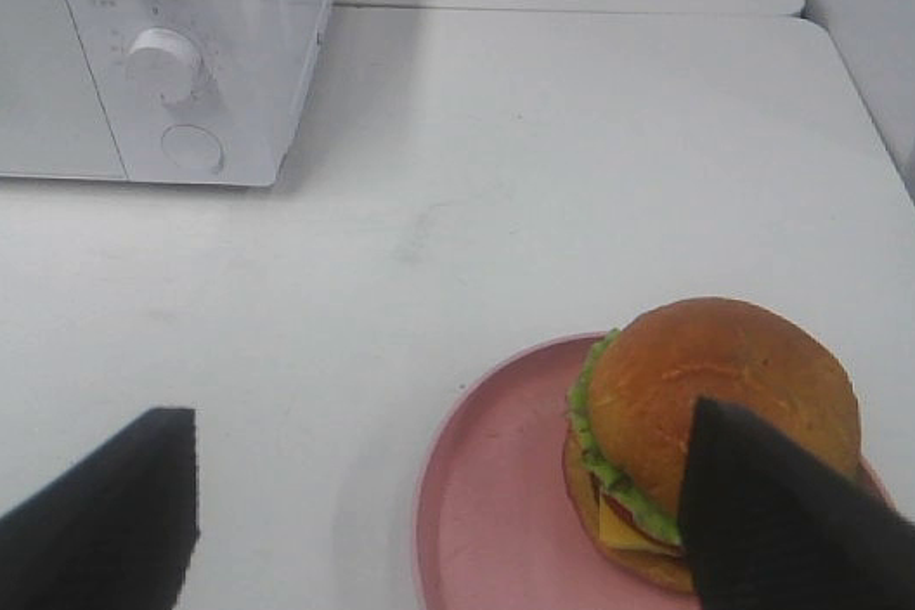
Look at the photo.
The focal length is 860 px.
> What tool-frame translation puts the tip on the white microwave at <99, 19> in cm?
left: 17.3 cm, then up: 1.8 cm, then forward: 37.7 cm
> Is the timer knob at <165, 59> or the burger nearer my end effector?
the burger
